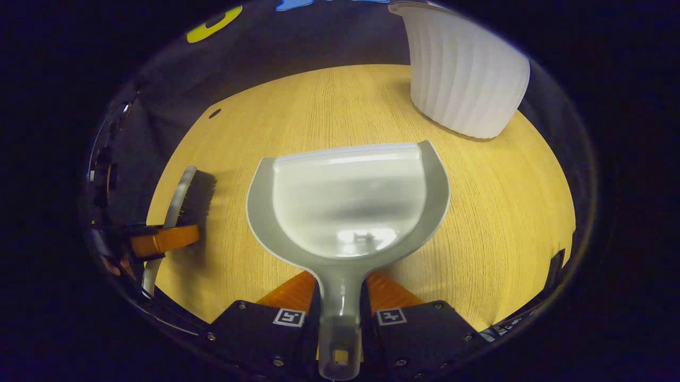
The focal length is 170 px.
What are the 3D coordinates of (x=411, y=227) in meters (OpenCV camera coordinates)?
(0.067, 0.035, 0.149)

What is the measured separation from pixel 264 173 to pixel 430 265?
0.679ft

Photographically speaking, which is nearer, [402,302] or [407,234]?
[402,302]

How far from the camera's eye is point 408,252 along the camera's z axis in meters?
0.119

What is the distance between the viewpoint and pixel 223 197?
212mm

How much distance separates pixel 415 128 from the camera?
8.46 inches

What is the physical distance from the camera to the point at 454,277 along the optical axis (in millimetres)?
120

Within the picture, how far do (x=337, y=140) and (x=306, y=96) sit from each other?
19.4cm

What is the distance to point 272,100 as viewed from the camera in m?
0.338

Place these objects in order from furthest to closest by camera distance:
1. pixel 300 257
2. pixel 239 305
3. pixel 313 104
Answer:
pixel 313 104
pixel 300 257
pixel 239 305

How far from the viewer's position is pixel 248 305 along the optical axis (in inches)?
2.59

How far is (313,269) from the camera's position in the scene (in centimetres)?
12.1

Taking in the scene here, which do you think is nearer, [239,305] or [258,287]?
[239,305]

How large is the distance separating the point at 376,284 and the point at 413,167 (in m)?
0.135

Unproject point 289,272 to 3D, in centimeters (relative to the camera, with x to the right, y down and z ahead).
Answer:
(-5.2, 8.9, 15.0)

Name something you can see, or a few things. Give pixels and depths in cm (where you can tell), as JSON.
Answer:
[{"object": "grey dustpan", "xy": [345, 207], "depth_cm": 16.7}, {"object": "white ribbed garbage bin", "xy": [462, 74]}, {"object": "broom", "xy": [188, 199]}, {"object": "desktop", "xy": [504, 212]}]

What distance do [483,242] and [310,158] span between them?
22.2cm

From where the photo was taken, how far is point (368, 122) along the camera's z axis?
0.765 feet
